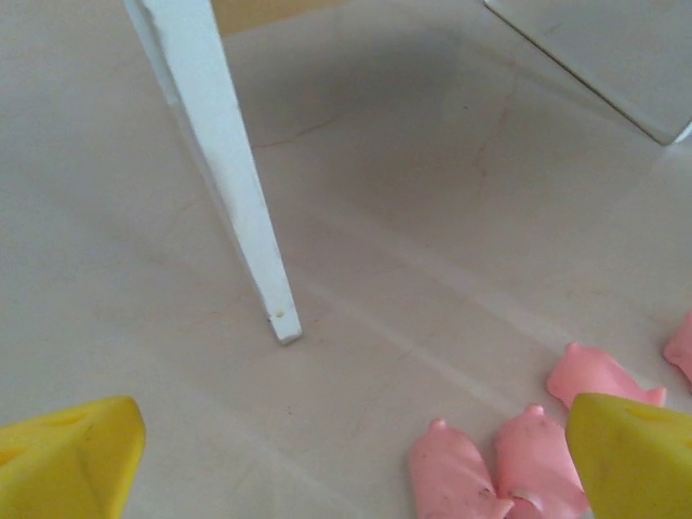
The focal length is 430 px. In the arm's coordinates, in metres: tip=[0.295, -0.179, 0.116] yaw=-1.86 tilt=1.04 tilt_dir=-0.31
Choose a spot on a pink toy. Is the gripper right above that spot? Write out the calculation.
Pink toy: at (450, 478)
Spot straight below the gripper: (345, 476)
Error right in the picture ≈ 0.039 m
Error up in the picture ≈ -0.004 m
Picture right, in the arm's axes = (cos(yaw), sin(yaw)) = (cos(-1.86), sin(-1.86)) = (-0.285, -0.958)
Picture up, in the arm's axes = (-sin(yaw), cos(yaw)) = (0.958, -0.285)
Move = error right · picture right + error up · picture up = 0.039 · (-0.285, -0.958) + (-0.004) · (0.958, -0.285) = (-0.015, -0.036) m
New position = tip + move = (0.295, -0.179) + (-0.015, -0.036) = (0.280, -0.215) m
Length of the move = √((-0.015)² + (-0.036)²) = 0.039 m
Lined up (within 0.02 m)? 0.039 ≥ 0.02, so no
